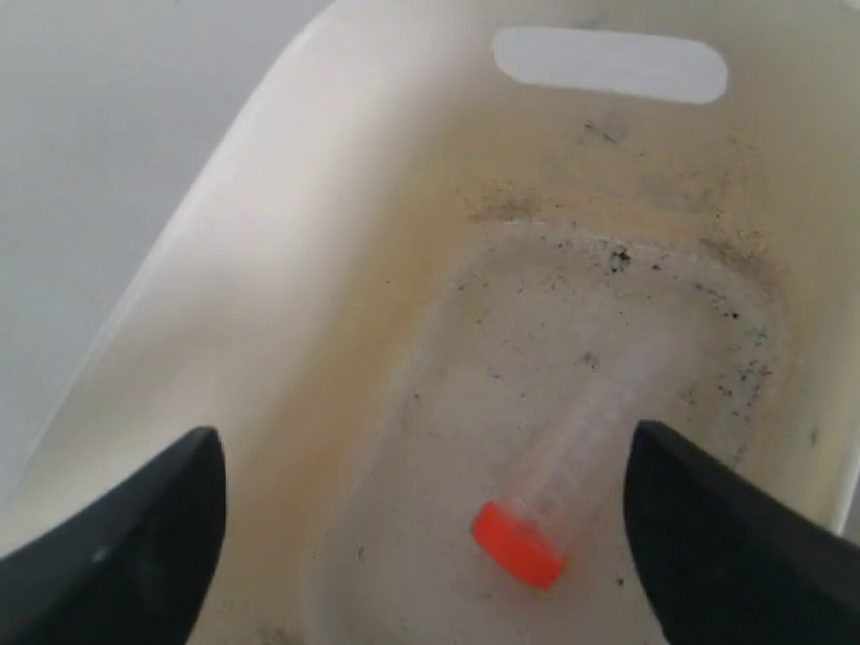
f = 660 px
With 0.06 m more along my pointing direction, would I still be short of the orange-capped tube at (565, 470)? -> Yes
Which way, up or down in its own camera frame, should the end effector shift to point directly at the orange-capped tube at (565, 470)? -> Down
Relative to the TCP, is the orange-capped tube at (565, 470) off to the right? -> Yes
